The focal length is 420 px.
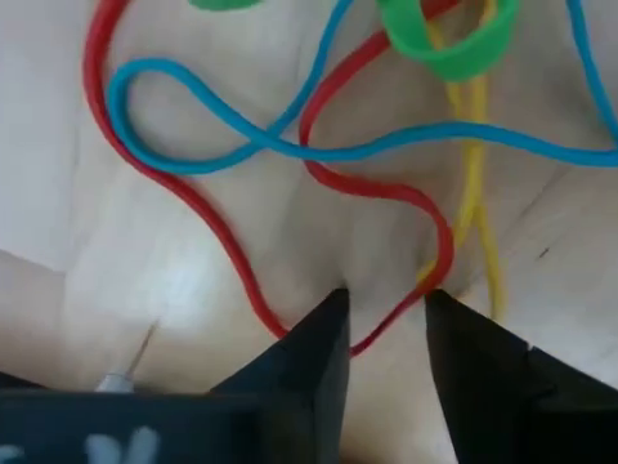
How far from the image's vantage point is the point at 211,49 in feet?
0.26

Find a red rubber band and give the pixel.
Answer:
(249, 279)

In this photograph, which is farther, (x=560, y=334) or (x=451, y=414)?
(x=560, y=334)

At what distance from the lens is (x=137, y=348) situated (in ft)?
0.42

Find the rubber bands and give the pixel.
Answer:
(346, 154)

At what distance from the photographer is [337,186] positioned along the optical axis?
89mm

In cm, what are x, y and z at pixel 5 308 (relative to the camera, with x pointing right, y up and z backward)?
(-8.9, -2.3, -12.7)

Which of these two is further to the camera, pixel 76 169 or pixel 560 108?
pixel 76 169

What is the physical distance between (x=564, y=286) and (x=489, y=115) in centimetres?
4.9

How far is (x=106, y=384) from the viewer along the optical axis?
0.454ft

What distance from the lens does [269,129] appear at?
85mm

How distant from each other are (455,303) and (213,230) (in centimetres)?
5.9

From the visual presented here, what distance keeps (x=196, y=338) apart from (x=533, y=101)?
105 mm

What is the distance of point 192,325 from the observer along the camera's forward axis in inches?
4.76

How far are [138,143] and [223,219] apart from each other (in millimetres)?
24

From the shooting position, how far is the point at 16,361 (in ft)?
0.46

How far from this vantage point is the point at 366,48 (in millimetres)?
74

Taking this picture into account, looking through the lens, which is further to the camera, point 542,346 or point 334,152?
point 542,346

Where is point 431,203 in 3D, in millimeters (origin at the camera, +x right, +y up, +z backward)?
(27, 6, -89)
